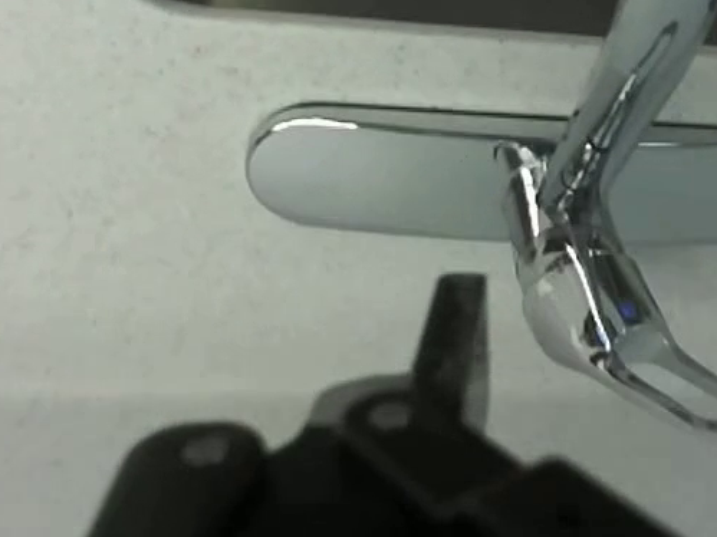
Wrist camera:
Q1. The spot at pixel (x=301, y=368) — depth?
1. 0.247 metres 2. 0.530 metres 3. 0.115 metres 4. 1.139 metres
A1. 2.

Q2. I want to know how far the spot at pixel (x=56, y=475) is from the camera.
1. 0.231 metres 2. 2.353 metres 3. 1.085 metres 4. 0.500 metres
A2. 4.

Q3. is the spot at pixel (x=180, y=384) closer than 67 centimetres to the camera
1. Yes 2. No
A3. 1.

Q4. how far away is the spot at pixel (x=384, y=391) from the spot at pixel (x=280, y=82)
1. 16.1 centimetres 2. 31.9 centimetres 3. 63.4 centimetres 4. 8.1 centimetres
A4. 2.

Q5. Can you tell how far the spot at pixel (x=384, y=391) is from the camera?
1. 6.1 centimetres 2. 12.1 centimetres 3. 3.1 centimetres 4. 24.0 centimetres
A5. 2.

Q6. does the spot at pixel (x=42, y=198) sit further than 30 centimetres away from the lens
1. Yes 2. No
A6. 1.

